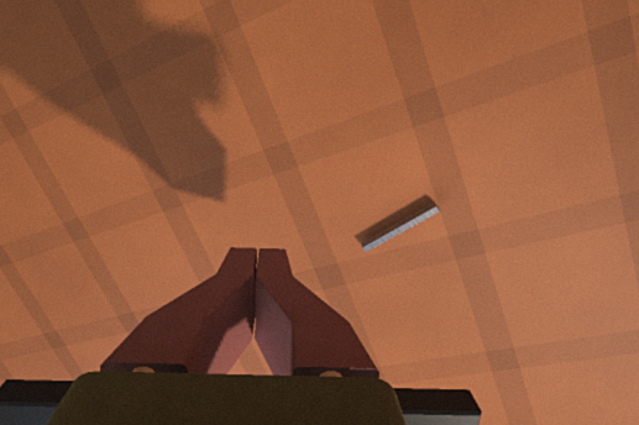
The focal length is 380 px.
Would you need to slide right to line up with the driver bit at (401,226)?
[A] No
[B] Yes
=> [B]
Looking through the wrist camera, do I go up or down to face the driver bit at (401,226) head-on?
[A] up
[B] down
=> [A]
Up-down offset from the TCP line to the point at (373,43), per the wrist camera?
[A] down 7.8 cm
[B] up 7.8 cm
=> [B]
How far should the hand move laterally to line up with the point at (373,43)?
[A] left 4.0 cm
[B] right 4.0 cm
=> [B]
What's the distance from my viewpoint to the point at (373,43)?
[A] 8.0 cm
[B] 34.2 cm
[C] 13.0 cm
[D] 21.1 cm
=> [C]
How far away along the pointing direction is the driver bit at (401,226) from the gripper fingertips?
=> 1.8 cm
